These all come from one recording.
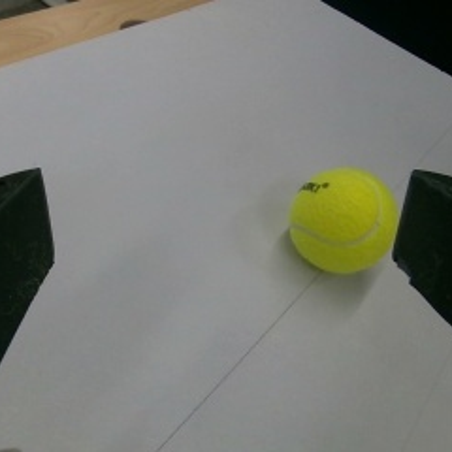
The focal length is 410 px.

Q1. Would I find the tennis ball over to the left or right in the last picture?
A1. right

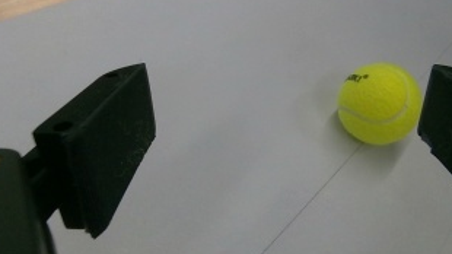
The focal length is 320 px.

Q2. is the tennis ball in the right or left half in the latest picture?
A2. right

